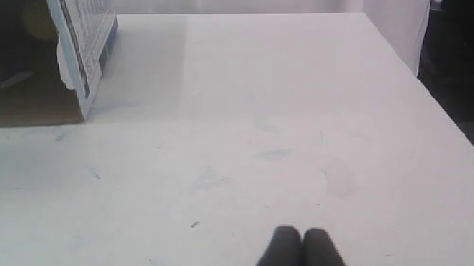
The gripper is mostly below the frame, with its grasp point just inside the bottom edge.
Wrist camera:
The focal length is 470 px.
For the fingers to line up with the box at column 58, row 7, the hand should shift 20.6 cm left.
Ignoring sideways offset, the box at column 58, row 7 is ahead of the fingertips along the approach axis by 32.1 cm.
